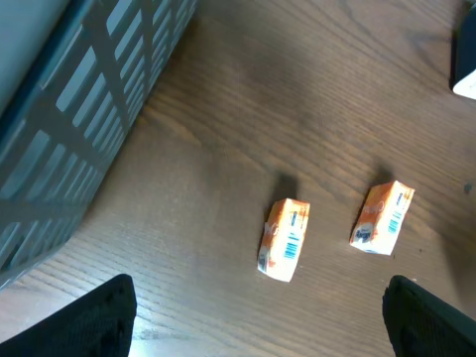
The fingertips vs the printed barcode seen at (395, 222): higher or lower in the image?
lower

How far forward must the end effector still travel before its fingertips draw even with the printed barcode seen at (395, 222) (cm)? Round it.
20

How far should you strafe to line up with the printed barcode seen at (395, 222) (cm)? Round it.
right: 14

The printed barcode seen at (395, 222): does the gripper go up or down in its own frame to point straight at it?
down

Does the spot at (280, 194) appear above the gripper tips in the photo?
yes

